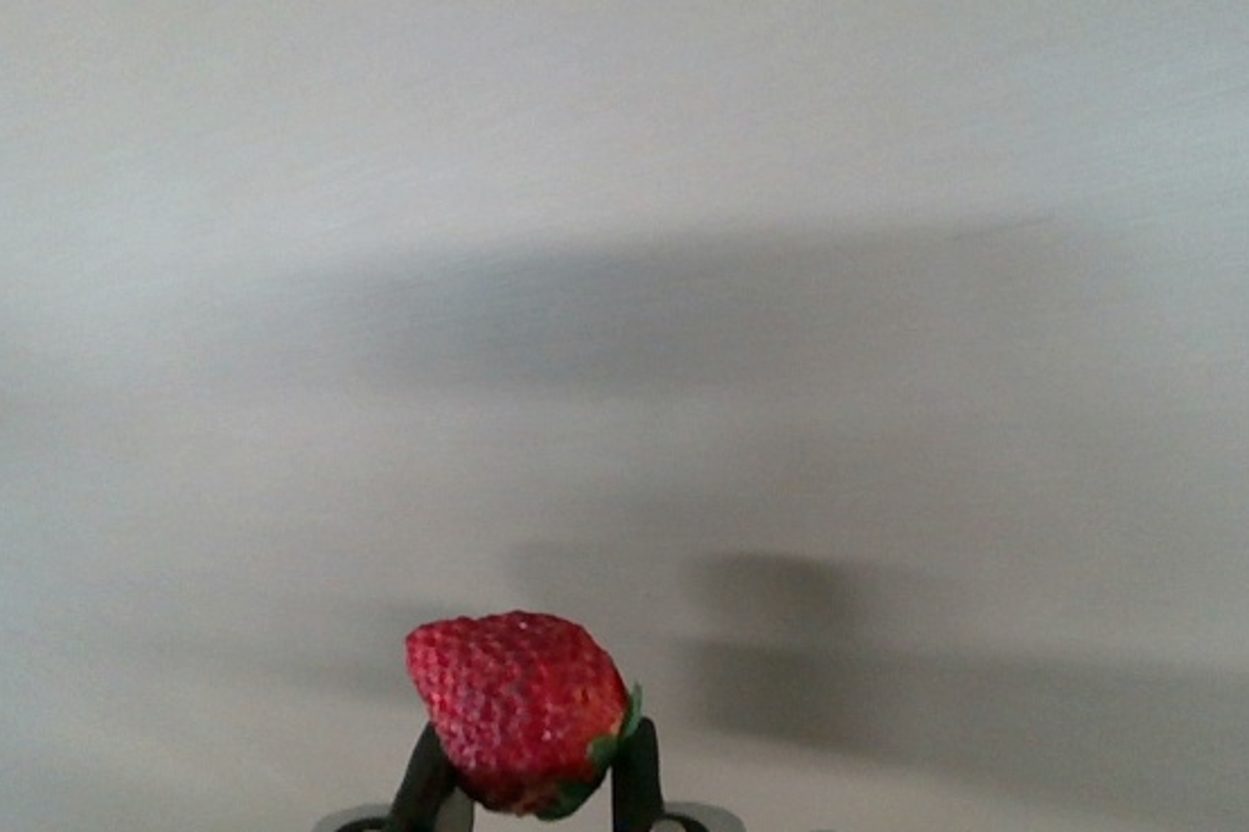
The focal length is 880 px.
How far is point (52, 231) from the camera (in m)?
0.248
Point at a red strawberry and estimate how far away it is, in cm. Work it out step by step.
Location: (530, 704)
Endpoints: (494, 615), (578, 805)
Size in pixels = sqrt((578 - 494)^2 + (805 - 615)^2) = 208 px
Actual size ≈ 3.5 cm
Distance from the camera = focal length * actual size / size in pixels = 880 * 3.5 / 208 = 14.8 cm
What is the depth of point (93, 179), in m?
0.237
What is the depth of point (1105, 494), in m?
0.155
